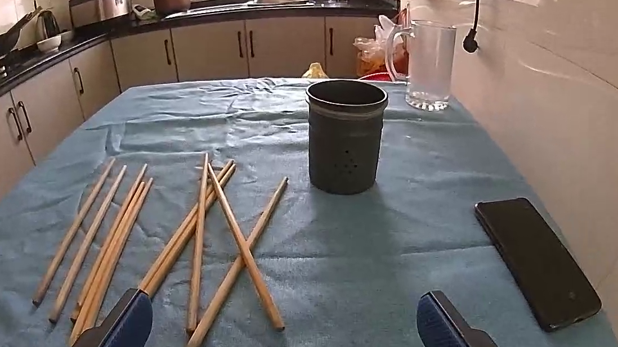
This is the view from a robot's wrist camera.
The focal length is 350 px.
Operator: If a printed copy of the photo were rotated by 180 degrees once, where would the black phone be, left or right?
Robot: Left.
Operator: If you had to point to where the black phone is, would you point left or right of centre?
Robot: Right.
